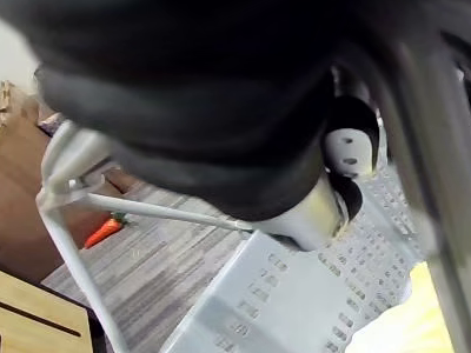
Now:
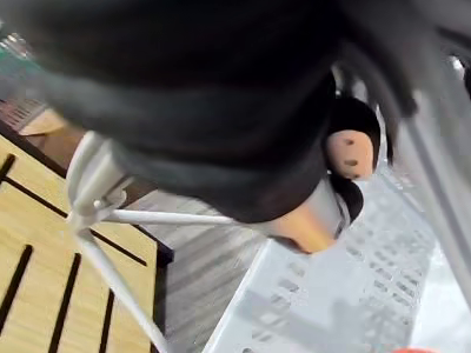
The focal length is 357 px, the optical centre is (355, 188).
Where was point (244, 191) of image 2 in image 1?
on the gripper
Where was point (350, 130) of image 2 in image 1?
on the gripper
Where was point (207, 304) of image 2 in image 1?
out of view
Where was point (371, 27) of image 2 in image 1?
on the gripper
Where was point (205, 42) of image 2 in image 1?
on the gripper
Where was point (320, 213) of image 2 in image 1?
on the gripper
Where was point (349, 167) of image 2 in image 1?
on the gripper
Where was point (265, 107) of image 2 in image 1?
on the gripper
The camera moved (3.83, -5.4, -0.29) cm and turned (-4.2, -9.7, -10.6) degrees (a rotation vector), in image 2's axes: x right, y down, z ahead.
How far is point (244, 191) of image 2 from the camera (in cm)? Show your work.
Same point in image 1: it moves with the camera, so can't triangulate
Depth ≈ 7.2 cm
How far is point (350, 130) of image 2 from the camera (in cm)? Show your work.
Same point in image 1: it moves with the camera, so can't triangulate
Depth ≈ 9.1 cm
